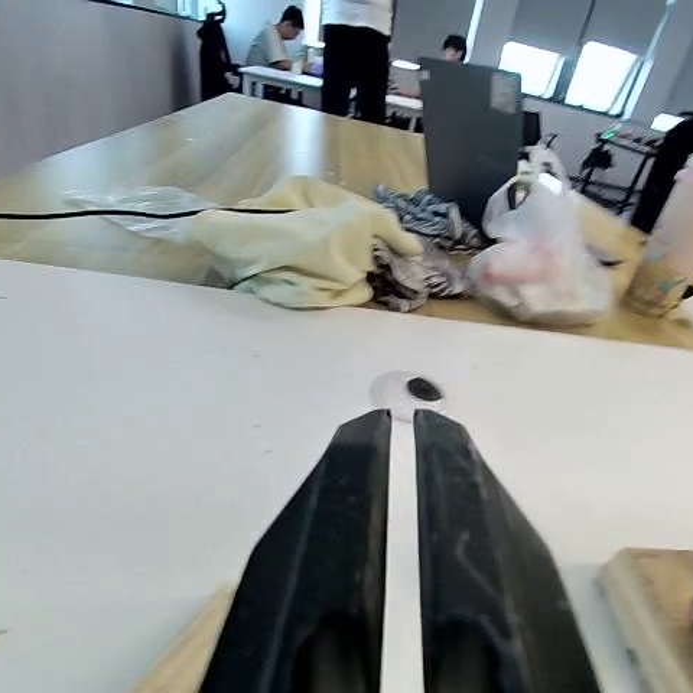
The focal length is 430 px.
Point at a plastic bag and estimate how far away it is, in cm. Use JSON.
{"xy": [542, 277], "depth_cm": 47.9}
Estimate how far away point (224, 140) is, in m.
0.791
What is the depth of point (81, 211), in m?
0.442
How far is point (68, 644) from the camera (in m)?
0.153
